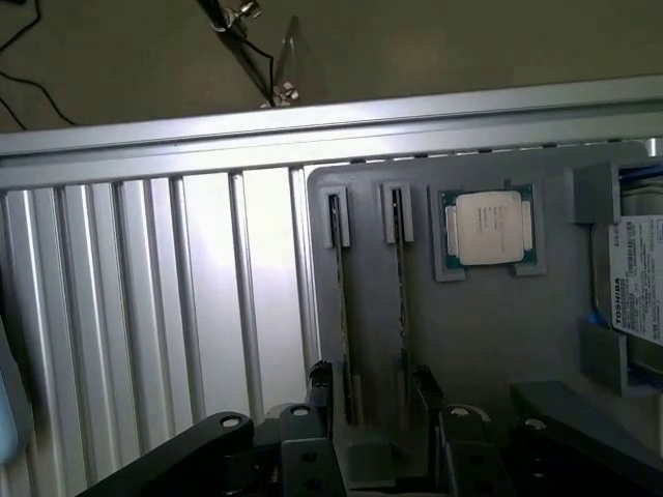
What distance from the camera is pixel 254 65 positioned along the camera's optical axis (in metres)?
0.548

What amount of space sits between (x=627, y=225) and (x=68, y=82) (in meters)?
1.400

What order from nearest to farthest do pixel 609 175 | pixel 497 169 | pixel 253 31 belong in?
pixel 609 175, pixel 497 169, pixel 253 31

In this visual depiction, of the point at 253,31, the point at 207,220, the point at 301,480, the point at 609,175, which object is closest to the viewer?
the point at 301,480

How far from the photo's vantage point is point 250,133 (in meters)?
0.260

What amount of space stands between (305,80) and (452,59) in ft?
1.354

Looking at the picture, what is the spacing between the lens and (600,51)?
1107 mm

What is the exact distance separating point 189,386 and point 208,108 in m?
1.043

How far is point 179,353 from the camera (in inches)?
10.63

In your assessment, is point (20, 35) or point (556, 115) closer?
point (556, 115)

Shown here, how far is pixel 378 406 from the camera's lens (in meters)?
0.254

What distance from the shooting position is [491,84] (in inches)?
44.29

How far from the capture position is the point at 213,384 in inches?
10.65

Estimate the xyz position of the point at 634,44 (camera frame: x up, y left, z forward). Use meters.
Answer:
(0.570, -0.827, 1.100)

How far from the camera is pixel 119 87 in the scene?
1155mm

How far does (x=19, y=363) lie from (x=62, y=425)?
0.167 feet

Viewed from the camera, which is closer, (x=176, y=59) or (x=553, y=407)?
(x=553, y=407)

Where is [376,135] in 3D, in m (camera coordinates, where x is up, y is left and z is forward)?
(0.075, -0.029, 0.258)

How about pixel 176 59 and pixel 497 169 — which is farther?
pixel 176 59

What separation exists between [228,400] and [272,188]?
14.3 cm

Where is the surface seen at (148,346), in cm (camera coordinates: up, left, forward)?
(-6.2, 12.2, 27.1)

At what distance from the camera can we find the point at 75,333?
273 mm

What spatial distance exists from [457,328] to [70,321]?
25.5cm
